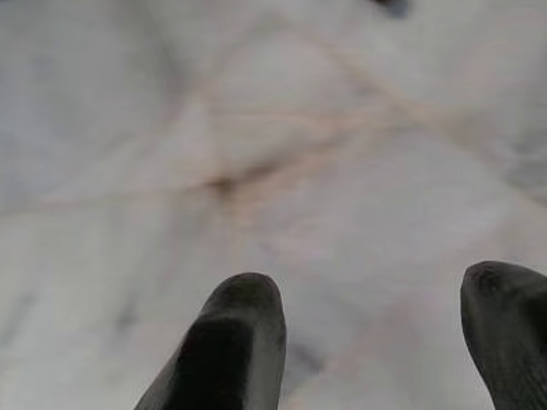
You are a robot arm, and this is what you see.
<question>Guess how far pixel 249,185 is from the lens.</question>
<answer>75.0cm</answer>
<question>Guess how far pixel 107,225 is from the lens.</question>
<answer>80.7cm</answer>
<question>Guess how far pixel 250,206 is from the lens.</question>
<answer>74.0cm</answer>
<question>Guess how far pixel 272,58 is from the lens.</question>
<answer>78.6cm</answer>
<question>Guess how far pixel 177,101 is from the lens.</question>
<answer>81.2cm</answer>
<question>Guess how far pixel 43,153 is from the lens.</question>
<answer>85.6cm</answer>
